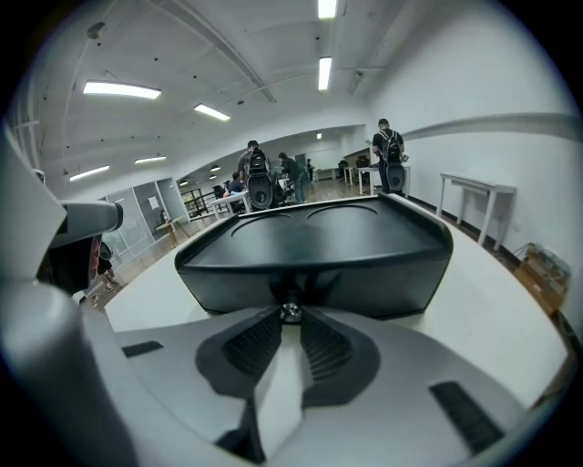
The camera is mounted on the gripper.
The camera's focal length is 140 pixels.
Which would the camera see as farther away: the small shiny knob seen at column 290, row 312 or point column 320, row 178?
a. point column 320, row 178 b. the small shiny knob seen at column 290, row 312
a. point column 320, row 178
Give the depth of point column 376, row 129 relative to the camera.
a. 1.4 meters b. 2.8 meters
b. 2.8 meters
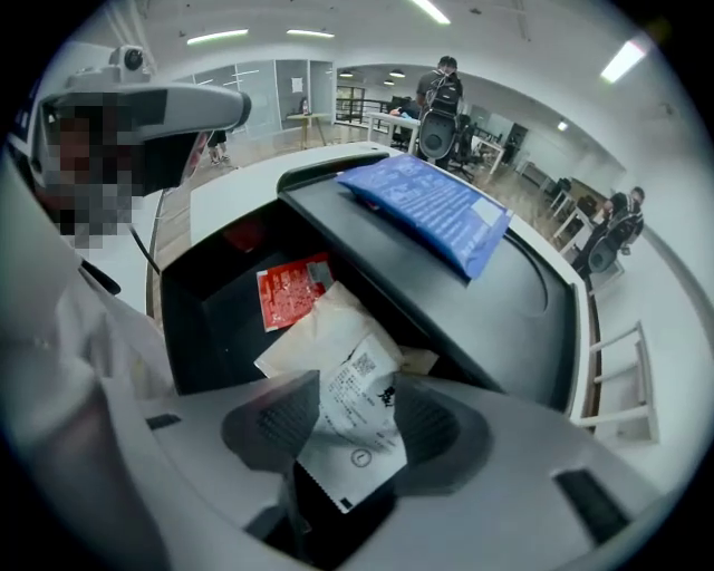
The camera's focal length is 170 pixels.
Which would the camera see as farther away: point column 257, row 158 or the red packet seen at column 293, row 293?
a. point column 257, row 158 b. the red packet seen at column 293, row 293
a. point column 257, row 158
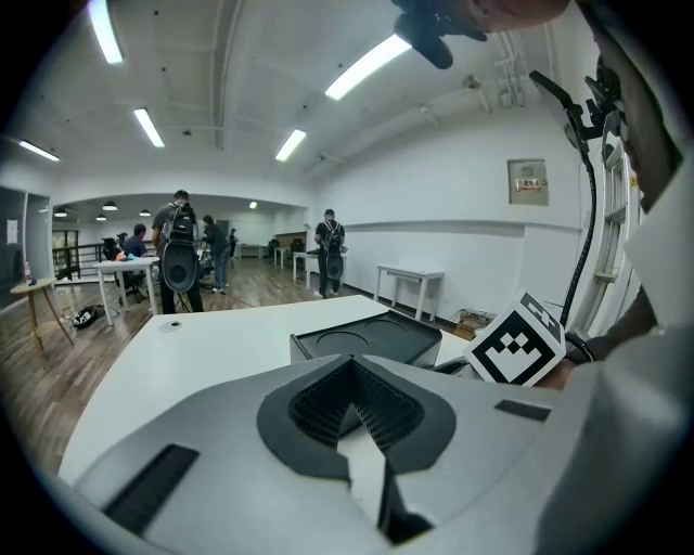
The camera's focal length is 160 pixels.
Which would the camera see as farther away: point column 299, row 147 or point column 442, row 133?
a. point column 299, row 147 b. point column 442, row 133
a. point column 299, row 147
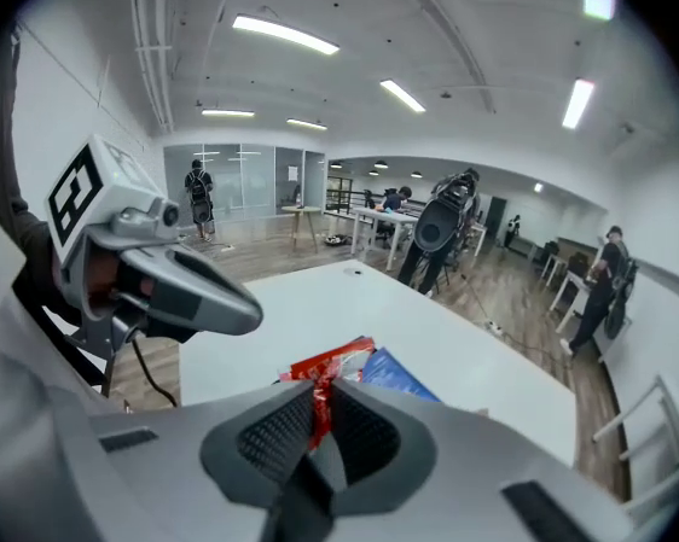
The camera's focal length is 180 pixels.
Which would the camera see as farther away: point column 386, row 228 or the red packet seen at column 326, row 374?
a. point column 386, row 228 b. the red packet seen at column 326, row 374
a. point column 386, row 228
